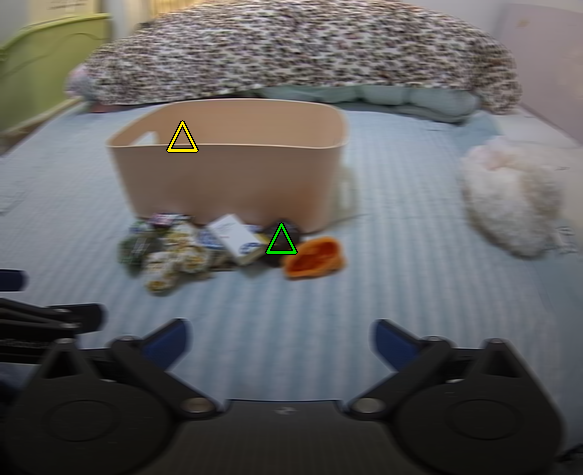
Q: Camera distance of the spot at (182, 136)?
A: 45.9 cm
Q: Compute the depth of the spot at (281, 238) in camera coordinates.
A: 29.4 cm
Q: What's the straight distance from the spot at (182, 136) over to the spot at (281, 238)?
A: 30.4 cm
